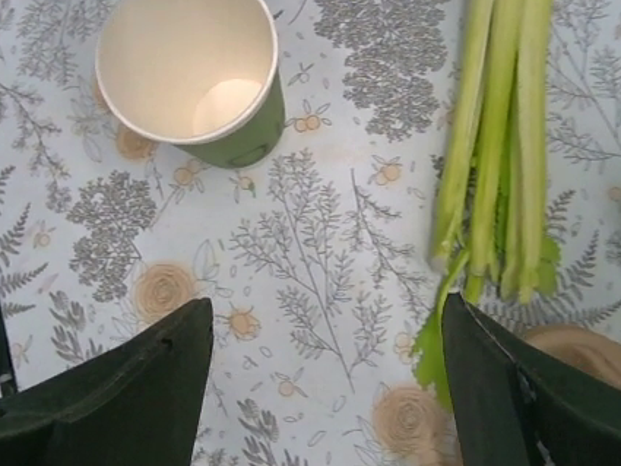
- Give me the range from the camera to the spot at pixel <81, 83>. Measure in cm.
- Depth: 39.7 cm.
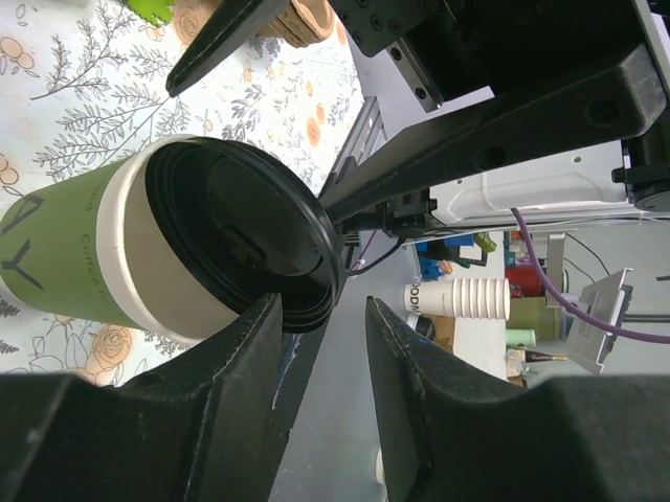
- Give me the range from the camera to the spot at pixel <473, 55>. Measure in cm.
- Depth: 14.2 cm.
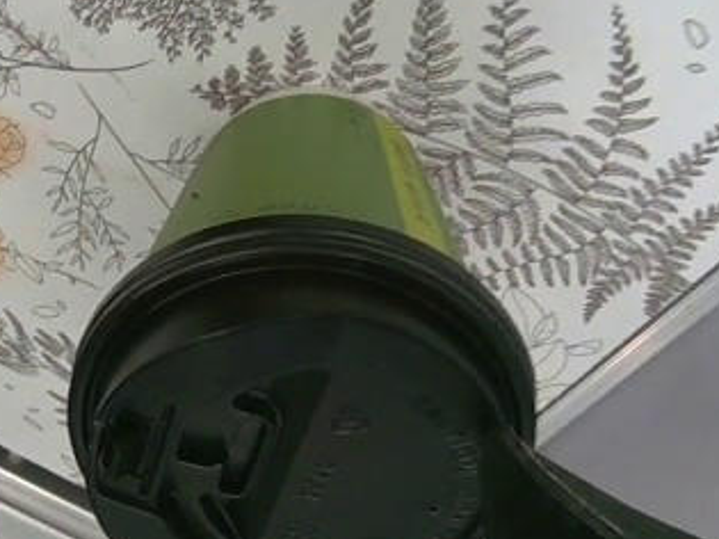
- Give me the range from the camera to the spot at pixel <441, 467>. Measure in cm.
- Depth: 16.1 cm.
